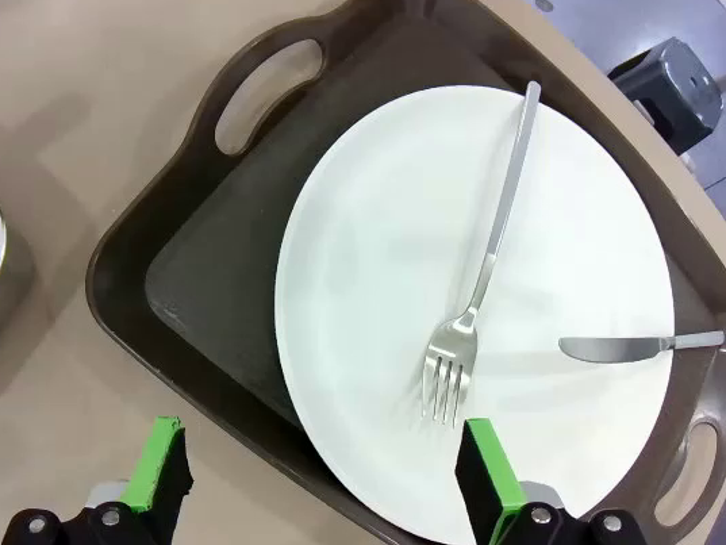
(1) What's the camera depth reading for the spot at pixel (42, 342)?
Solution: The depth is 21.0 cm.
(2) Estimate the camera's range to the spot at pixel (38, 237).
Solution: Roughly 21.8 cm from the viewpoint.
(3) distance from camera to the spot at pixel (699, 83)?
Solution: I'd estimate 110.4 cm.
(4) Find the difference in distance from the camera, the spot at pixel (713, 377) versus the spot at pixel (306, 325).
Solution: The spot at pixel (713, 377) is farther by 8.7 cm.
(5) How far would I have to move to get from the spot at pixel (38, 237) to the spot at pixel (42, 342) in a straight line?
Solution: Straight line: 5.6 cm.
